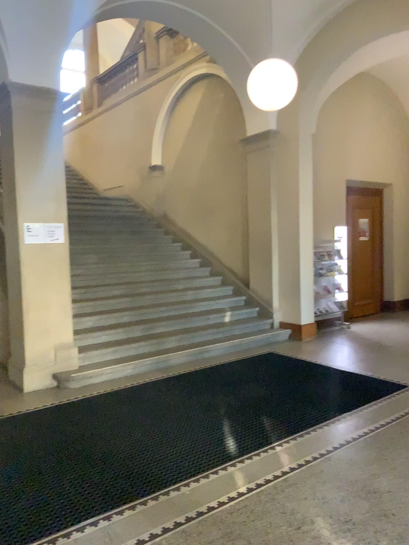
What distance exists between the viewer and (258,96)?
461 cm

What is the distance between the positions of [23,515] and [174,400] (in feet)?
6.62

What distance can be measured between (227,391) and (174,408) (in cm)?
68

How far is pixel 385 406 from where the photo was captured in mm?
4113

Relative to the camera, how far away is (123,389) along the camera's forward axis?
4.87m

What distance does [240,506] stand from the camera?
8.79ft

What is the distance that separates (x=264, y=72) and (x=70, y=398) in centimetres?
383

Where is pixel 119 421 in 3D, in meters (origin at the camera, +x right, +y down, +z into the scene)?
(-0.74, 1.36, 3.96)

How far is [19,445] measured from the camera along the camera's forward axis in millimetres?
3535

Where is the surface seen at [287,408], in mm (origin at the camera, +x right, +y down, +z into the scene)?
(768, 1301, 4145)

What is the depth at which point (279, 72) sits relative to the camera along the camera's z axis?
4.55 metres

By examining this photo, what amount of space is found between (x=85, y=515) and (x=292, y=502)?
3.96 feet

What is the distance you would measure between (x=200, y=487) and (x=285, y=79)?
3798 mm

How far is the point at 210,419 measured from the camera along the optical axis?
396 cm

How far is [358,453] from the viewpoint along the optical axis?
3270 millimetres

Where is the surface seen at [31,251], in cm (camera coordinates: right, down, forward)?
(-188, -17, 497)

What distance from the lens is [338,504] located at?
266 centimetres
